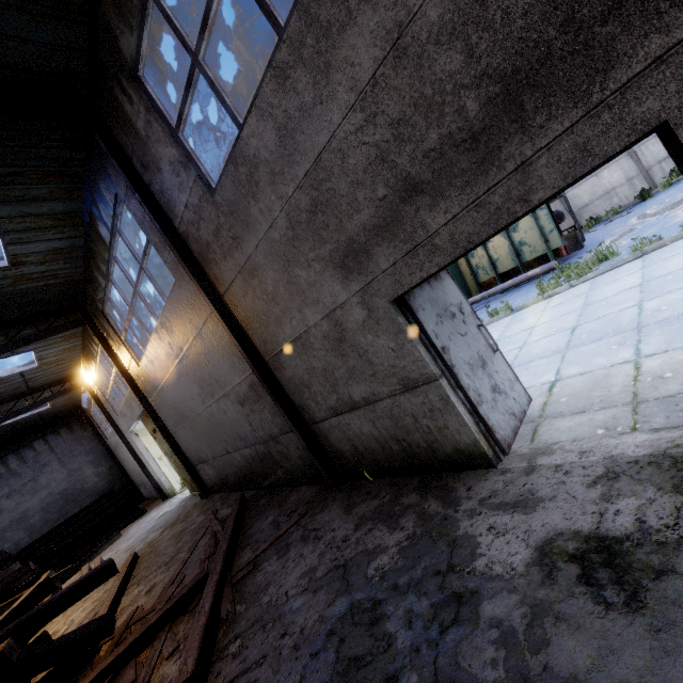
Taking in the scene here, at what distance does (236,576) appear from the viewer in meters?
5.07

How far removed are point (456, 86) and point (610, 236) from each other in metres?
12.1

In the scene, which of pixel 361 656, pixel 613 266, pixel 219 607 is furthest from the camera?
pixel 613 266

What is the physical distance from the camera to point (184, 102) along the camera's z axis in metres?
4.46

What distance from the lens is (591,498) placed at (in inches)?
107

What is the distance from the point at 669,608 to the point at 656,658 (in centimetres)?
28

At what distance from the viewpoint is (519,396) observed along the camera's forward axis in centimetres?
450

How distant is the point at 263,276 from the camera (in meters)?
4.91

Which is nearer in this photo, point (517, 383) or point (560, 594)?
point (560, 594)

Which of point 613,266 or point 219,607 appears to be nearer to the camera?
point 219,607

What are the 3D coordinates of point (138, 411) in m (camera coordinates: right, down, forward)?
(-8.01, 2.75, 13.45)

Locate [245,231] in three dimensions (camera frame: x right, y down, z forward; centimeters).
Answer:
(-132, -152, 471)

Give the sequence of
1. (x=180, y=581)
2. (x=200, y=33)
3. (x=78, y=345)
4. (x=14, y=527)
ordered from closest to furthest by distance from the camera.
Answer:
(x=200, y=33) → (x=180, y=581) → (x=78, y=345) → (x=14, y=527)

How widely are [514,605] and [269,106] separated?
16.0ft

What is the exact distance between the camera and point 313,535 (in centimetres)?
493

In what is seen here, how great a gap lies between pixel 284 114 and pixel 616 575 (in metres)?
4.67

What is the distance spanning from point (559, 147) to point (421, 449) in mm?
3470

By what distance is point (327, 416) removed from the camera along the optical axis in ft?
17.8

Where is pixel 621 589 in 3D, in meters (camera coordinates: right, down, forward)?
(1.68, 1.49, 2.05)

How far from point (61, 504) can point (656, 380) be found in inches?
1134

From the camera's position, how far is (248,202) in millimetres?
4434

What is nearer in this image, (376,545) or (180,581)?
(376,545)

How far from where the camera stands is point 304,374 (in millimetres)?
5309
